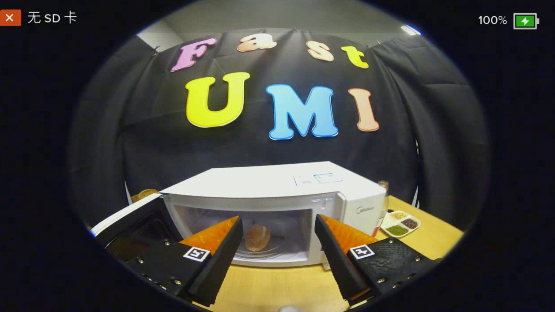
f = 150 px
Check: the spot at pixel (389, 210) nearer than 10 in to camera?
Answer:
no
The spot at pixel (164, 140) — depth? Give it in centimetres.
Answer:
approximately 54.7 cm
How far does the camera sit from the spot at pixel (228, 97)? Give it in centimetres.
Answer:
approximately 57.5 cm
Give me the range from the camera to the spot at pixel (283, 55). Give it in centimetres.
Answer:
approximately 60.4 cm
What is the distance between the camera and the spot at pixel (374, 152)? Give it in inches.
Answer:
approximately 26.3 in
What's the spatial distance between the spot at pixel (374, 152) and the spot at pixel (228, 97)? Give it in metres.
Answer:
approximately 0.828 m
